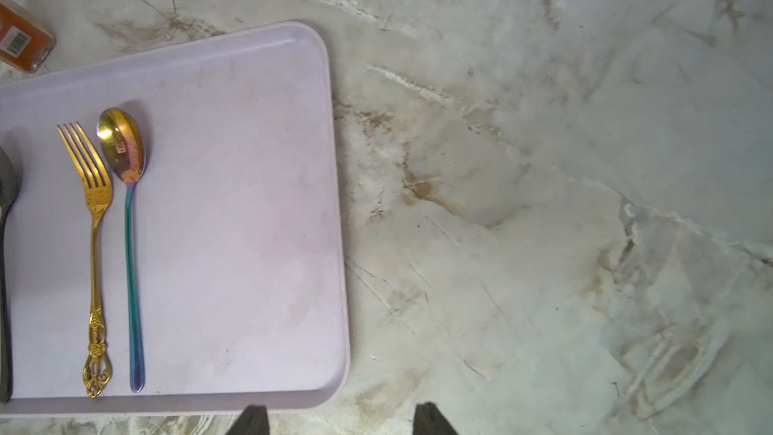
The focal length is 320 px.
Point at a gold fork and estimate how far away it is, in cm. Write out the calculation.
Location: (87, 161)
Edges: (82, 129), (107, 382)
Span in the image = sqrt((107 - 82)^2 + (382 - 129)^2) = 254 px
True span: about 19.8 cm
Distance = focal length * true span / span in the image = 320 * 19.8 / 254 = 24.9 cm
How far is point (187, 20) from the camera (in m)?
0.28
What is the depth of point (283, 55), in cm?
25.3
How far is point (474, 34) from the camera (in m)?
0.23
